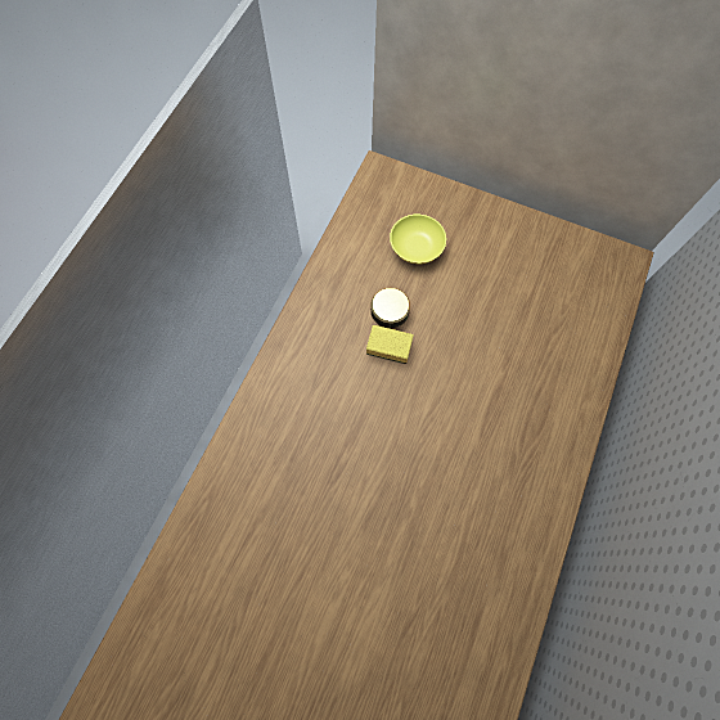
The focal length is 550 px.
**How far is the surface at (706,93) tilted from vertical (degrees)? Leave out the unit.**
0

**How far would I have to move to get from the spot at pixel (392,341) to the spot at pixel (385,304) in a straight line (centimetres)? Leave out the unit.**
8.7

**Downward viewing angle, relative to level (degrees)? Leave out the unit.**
69

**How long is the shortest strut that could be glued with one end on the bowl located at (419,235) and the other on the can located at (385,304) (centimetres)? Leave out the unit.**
7.2

